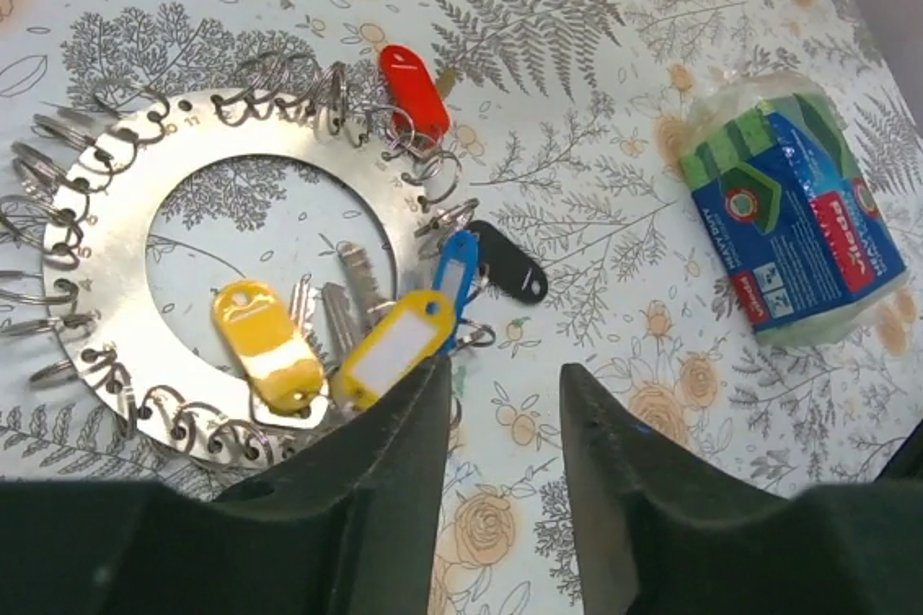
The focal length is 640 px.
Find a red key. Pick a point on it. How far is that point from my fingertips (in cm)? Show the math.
Where the fingertips would meet: at (503, 377), depth ≈ 14.9 cm
Red key: at (411, 85), depth ≈ 27.4 cm
Ahead = object depth - fingertip depth = 27.4 - 14.9 = 12.5 cm
Right of the fingertips ≈ -4.0 cm
Down from the fingertips ≈ -11.0 cm
Straight-line distance = √(ahead² + right² + down²) = √(12.5² + (-4.0)² + (-11.0)²) = 17.1 cm
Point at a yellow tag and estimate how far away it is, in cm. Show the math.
Position in the image: (284, 371)
Edge pixels: (230, 286), (304, 405)
Apparent size = √((304 - 230)² + (405 - 286)²) = 140 px
Actual size ≈ 4.7 cm
Depth = focal length × actual size / apparent size = 640 × 4.7 / 140 = 21.5 cm
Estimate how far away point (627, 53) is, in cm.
38.2
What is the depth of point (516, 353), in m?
0.274
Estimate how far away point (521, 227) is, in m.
0.296
